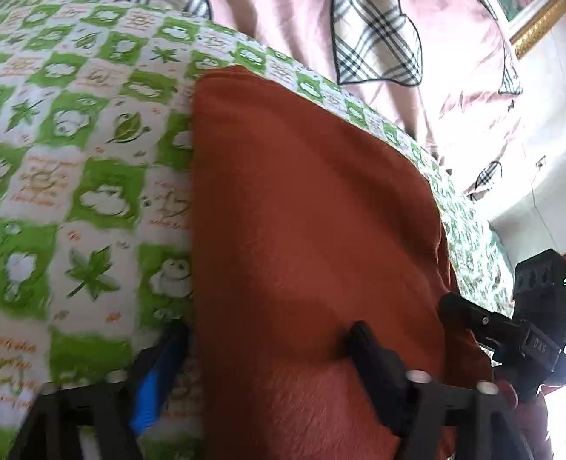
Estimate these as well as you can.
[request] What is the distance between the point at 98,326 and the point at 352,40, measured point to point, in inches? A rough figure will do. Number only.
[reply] 16
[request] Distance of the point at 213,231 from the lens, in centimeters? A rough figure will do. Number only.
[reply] 12
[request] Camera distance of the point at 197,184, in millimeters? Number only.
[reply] 129
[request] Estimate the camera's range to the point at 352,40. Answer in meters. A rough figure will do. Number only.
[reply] 0.28
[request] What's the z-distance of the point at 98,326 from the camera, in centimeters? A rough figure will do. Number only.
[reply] 9
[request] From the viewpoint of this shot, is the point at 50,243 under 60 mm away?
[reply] No.
